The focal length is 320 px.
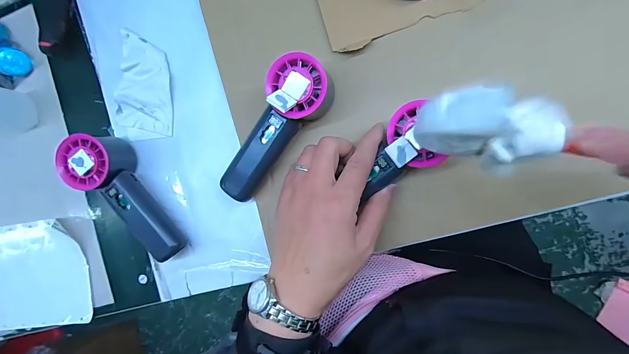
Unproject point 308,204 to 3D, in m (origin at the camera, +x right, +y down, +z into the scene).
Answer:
(-0.005, 0.023, 0.267)

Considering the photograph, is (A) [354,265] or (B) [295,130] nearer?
(A) [354,265]

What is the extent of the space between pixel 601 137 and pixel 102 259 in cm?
48.5

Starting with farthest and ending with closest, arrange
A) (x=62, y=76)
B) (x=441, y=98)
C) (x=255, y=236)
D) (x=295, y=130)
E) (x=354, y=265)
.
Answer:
1. (x=62, y=76)
2. (x=255, y=236)
3. (x=295, y=130)
4. (x=354, y=265)
5. (x=441, y=98)

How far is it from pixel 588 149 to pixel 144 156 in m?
0.403

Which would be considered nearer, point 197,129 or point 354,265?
point 354,265

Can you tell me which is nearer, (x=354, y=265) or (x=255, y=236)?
(x=354, y=265)

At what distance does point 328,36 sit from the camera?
1.094 feet

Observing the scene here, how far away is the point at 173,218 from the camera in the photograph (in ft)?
1.195

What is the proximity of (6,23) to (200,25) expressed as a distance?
0.260 metres

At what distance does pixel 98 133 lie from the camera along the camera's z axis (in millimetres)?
383

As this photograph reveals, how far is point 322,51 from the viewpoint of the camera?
0.334 m

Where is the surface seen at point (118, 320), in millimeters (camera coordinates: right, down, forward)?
(-673, 492, 1107)

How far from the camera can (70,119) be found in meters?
0.395

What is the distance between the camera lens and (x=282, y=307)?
0.836ft

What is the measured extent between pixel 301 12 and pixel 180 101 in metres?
0.165

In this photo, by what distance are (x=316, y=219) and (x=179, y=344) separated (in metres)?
1.161

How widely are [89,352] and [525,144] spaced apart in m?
1.289

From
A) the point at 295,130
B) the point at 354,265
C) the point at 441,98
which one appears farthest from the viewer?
the point at 295,130

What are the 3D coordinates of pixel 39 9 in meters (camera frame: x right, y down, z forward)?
(-0.336, -0.205, 0.394)

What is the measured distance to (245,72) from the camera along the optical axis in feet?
1.138

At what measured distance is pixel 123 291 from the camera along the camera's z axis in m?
0.383

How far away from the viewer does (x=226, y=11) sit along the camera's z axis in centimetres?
35.1
